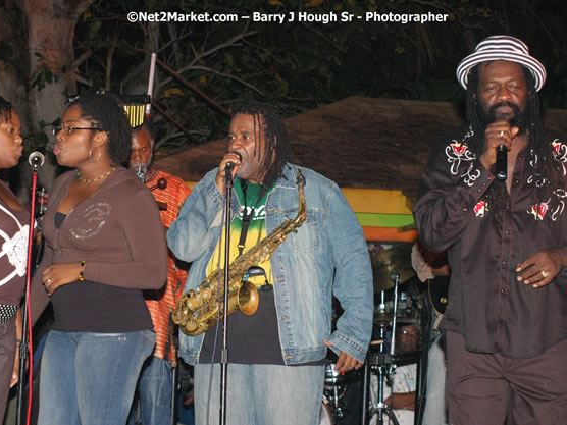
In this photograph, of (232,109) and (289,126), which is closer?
(289,126)

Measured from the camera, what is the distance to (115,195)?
400 cm

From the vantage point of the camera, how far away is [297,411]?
3.78 m

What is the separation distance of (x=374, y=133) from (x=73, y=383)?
4.68 meters

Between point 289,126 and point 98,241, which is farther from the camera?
point 289,126

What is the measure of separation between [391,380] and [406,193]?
1.72 meters

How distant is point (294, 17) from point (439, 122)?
417 cm

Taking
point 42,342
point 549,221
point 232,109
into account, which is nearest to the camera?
point 549,221

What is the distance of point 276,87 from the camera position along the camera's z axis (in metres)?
12.1

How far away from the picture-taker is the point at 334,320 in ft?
22.6

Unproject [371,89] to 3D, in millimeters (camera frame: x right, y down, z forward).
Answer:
(1720, -2406, 14404)

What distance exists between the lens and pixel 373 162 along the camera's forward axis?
23.5 ft

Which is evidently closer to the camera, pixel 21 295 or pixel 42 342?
pixel 21 295

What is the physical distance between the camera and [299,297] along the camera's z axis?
3.91 m

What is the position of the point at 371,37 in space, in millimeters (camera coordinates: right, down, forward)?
(1420, -2824, 11893)

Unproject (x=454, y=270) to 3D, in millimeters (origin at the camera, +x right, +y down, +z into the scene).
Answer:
(862, 293, 3733)

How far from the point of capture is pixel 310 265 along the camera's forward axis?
4006mm

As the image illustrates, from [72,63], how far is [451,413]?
25.1ft

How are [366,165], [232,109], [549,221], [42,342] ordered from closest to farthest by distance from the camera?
[549,221]
[42,342]
[366,165]
[232,109]

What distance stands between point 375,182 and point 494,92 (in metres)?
3.21

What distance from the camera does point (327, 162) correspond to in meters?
7.12

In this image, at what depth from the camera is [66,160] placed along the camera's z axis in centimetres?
412

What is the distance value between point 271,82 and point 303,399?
28.8ft
